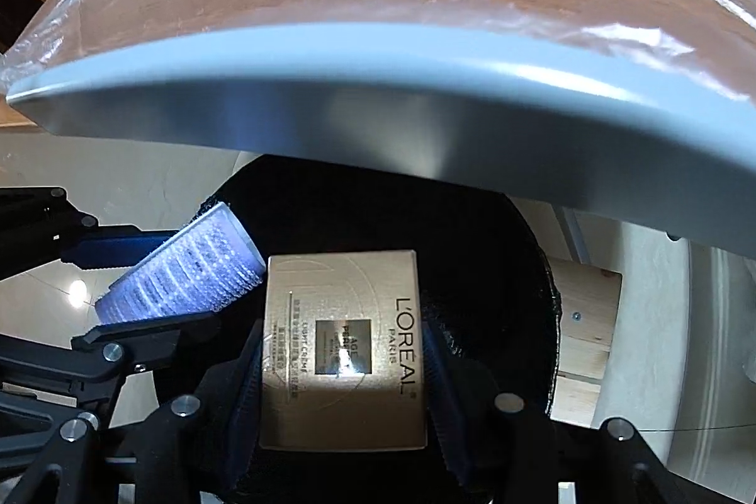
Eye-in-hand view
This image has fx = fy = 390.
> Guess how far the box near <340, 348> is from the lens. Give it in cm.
10.2
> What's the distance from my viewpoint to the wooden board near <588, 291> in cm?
36.9
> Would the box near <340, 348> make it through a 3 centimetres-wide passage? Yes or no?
no
